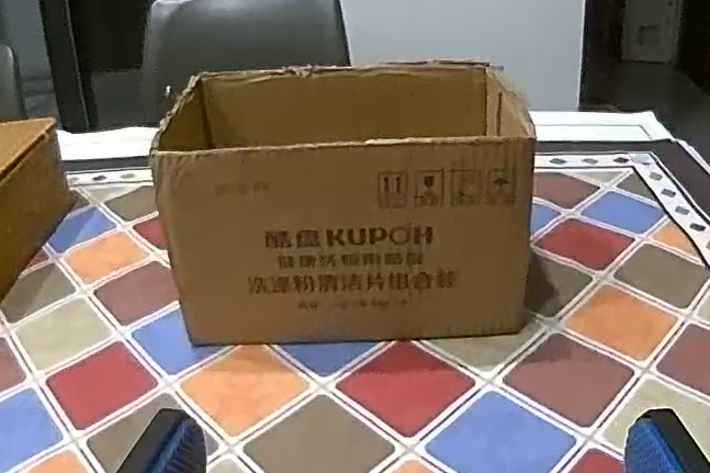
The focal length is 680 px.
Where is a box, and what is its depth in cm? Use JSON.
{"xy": [328, 204], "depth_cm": 40.1}
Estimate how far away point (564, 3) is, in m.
1.52
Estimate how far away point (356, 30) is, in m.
1.53
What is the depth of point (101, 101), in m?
3.11
